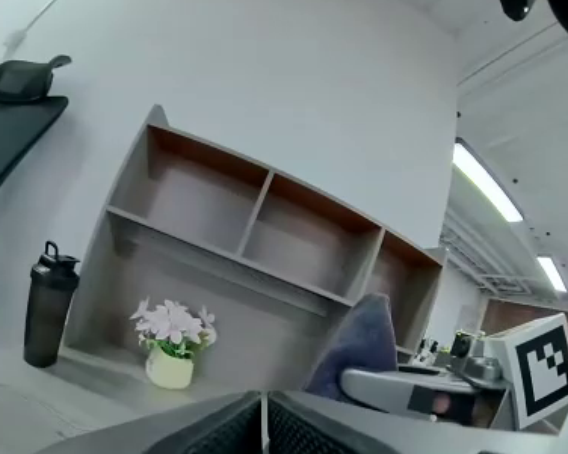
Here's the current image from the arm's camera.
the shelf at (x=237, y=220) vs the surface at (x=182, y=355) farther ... the shelf at (x=237, y=220)
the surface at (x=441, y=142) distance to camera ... 0.867 metres
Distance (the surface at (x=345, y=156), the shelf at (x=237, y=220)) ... 0.392 metres
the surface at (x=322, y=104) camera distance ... 0.734 metres
